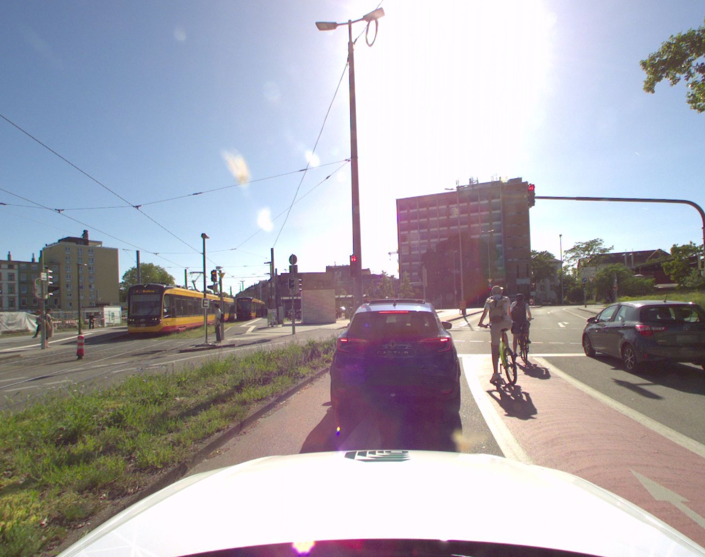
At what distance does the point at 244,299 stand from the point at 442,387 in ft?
176

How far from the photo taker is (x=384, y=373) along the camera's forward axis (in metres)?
5.16

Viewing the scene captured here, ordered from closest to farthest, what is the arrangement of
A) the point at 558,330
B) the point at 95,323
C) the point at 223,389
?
the point at 223,389
the point at 558,330
the point at 95,323

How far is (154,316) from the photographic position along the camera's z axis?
24.8 meters

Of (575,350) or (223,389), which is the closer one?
(223,389)

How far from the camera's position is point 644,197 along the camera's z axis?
14757 mm

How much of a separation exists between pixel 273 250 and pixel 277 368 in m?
30.7

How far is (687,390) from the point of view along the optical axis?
6121 millimetres

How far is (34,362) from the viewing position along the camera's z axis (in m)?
13.9

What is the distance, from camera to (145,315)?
2492 centimetres

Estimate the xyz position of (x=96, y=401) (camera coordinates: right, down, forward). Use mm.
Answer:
(-3660, 1750, 5671)

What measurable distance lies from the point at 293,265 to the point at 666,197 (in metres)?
17.8

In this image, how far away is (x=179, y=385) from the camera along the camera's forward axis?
22.4 ft

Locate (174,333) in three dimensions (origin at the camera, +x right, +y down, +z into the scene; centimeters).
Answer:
(-1183, 362, 2640)

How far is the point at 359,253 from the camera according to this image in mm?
14679

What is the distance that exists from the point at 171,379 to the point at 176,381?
0.91 feet

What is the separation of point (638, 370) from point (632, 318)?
1.08 metres

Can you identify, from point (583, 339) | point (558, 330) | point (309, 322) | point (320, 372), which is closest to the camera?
point (320, 372)

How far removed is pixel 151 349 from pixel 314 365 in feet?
37.3

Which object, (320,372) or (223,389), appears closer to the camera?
(223,389)

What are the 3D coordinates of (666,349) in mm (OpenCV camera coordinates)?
(6108, 1374, 7237)

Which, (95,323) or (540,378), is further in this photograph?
(95,323)

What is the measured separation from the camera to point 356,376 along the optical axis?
5.02 meters
